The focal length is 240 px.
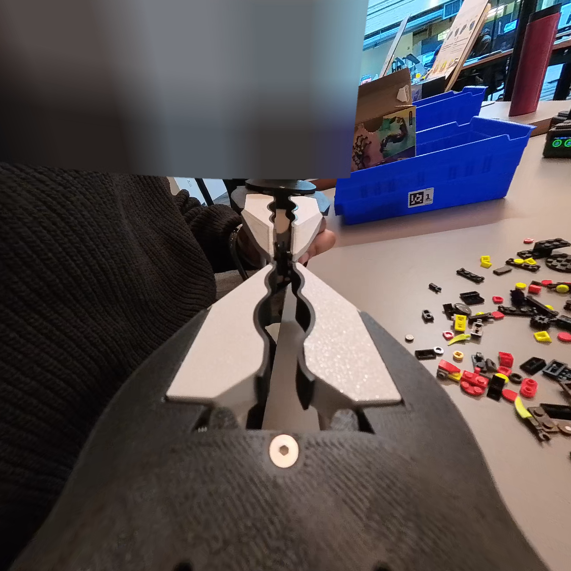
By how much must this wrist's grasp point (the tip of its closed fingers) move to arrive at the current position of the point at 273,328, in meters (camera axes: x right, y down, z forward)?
(-0.016, 0.074, 0.176)

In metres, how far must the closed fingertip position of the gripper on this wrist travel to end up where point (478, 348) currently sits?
0.20

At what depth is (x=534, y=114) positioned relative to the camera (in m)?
0.66

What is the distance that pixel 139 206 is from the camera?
233mm

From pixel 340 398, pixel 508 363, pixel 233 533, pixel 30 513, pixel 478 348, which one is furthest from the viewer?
pixel 478 348

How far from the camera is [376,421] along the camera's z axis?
0.06 metres

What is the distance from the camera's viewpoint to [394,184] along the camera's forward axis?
422 millimetres

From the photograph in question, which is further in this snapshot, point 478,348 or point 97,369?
point 478,348

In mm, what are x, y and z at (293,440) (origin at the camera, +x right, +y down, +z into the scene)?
(2, 34, 52)

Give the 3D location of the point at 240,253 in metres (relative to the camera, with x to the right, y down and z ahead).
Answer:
(-0.062, -0.044, 0.330)

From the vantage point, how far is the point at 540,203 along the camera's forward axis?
1.207 ft

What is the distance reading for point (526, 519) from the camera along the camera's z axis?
133mm

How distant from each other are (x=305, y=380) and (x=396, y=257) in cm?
33.6

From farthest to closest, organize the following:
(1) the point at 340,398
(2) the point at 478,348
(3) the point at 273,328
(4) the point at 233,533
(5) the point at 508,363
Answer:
(3) the point at 273,328
(2) the point at 478,348
(5) the point at 508,363
(1) the point at 340,398
(4) the point at 233,533

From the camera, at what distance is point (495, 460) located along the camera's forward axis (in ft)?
0.51

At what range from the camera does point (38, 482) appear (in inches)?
4.82

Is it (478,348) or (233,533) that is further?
(478,348)

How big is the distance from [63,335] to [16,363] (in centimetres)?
2.5

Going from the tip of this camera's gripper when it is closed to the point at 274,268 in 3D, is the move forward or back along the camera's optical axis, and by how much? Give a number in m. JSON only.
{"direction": "back", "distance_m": 0.029}

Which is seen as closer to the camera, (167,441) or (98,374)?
(167,441)

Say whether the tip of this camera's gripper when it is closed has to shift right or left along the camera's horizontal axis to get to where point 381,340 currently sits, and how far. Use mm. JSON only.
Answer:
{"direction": "right", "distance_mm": 33}

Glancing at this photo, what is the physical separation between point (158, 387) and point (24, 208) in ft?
0.45

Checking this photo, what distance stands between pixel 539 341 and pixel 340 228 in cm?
34.6

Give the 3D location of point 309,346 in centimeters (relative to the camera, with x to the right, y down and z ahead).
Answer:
(0.8, 2.0, 7.9)

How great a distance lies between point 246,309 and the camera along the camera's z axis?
3.73 inches

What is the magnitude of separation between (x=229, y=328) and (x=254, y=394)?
2.5 centimetres

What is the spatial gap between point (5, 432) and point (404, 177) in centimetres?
51.5
